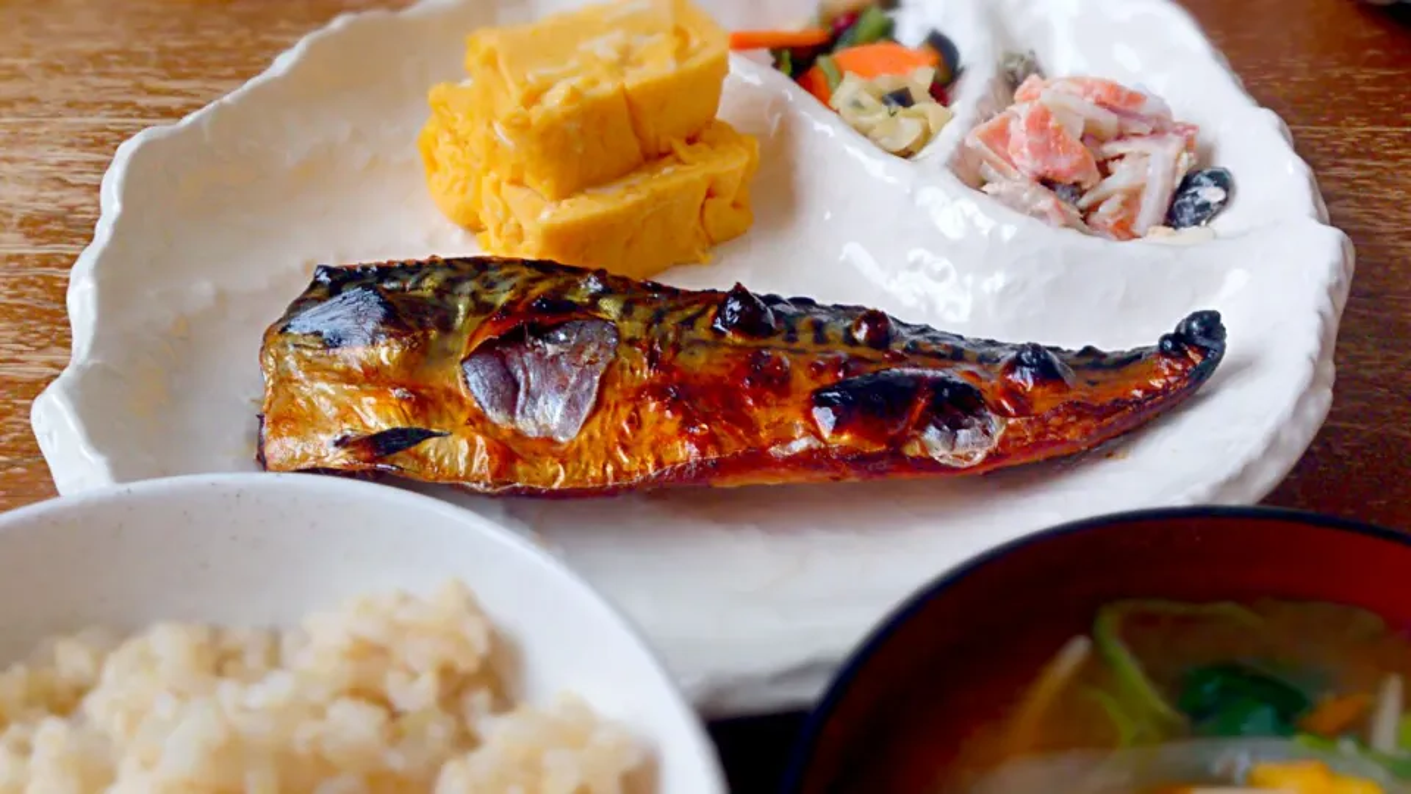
(1) From this vantage point, how far off is pixel [839, 159] (m)? Return JSON.
Solution: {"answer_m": 0.359}
(2) camera to the grilled mackerel fillet @ [670, 383] distance pls
Give it in m. Return JSON.
Solution: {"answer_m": 0.279}
(3) What's the difference between how far pixel [1405, 310] is and how far pixel [350, 643] is from the camera (m)? Return JSON.
Solution: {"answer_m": 0.114}
(4) Depth estimate for the crab stick salad @ [1095, 159], please. Give it in m. Return JSON.
Solution: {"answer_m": 0.356}
(5) Can you tell how far pixel [172, 606] is from the camera (m)? Return JSON.
Solution: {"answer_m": 0.233}
